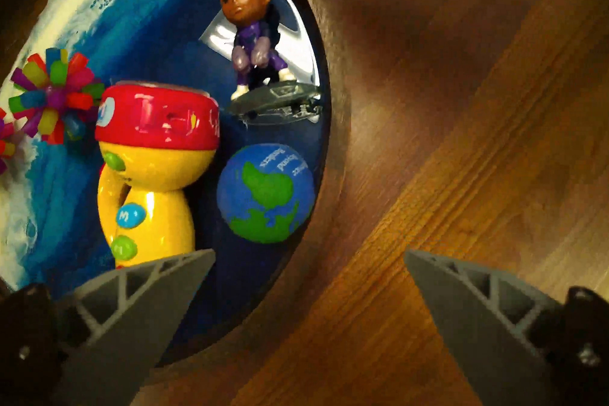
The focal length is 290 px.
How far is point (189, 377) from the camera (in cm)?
24.4
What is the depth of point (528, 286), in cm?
6.8
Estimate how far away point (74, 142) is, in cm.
23.4
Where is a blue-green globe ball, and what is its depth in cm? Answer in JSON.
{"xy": [267, 196], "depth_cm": 16.8}
